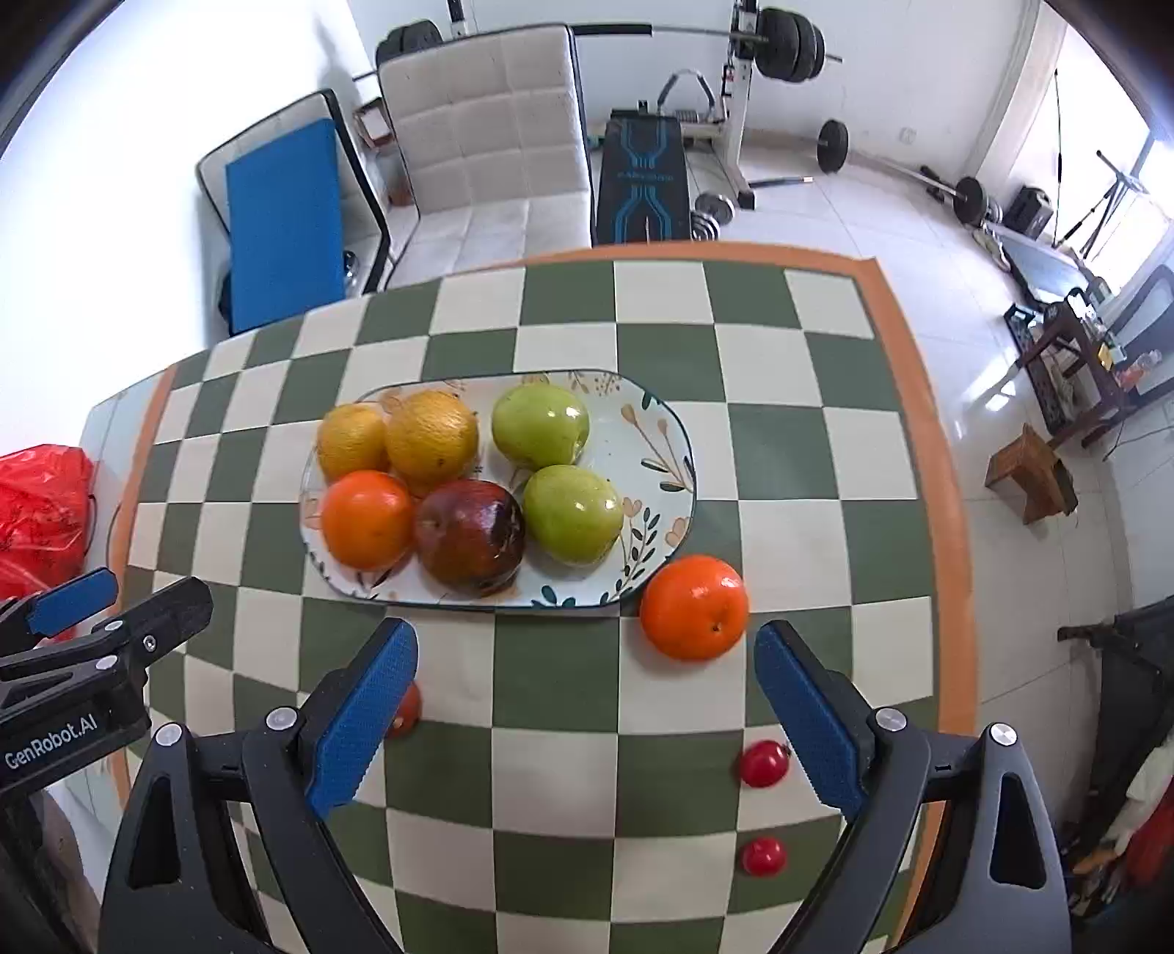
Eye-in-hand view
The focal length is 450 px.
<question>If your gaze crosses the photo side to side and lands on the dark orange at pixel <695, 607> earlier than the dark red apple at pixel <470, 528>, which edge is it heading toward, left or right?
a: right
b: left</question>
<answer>b</answer>
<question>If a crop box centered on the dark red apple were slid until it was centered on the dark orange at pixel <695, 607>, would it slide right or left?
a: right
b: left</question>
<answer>a</answer>
